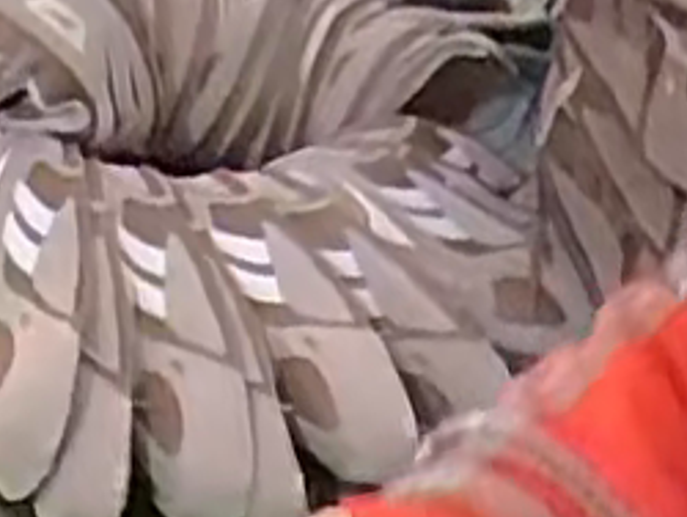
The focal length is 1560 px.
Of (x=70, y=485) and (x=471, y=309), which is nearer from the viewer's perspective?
(x=70, y=485)

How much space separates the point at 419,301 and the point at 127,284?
0.159 m

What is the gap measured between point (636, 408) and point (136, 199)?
55.4cm

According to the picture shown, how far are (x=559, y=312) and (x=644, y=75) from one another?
0.170 metres

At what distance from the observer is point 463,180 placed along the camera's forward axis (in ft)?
3.197

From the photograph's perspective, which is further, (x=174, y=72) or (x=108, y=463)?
(x=174, y=72)

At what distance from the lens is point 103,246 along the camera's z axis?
2.666 feet

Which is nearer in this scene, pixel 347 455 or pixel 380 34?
pixel 347 455

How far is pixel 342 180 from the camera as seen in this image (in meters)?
0.892

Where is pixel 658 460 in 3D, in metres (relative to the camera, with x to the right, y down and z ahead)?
(0.061, 0.040, 0.311)

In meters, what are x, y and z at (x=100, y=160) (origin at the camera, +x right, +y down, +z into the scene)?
(-0.136, -0.055, 0.868)

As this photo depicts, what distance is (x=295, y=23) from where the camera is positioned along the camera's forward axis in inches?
39.35

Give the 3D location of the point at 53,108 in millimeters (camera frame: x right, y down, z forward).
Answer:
(-160, -83, 855)

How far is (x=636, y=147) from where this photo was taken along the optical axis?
804 millimetres

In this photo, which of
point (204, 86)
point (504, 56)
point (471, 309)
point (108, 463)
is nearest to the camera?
point (108, 463)

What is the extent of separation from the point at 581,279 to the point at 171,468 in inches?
10.67

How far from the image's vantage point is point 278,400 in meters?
0.788

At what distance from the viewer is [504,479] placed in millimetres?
300

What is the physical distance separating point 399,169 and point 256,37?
5.13 inches

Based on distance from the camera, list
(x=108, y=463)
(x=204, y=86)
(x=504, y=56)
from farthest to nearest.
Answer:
(x=504, y=56) > (x=204, y=86) > (x=108, y=463)

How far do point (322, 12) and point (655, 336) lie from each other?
0.715 m

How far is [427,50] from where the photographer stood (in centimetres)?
100.8

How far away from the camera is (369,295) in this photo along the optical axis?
83.1 cm
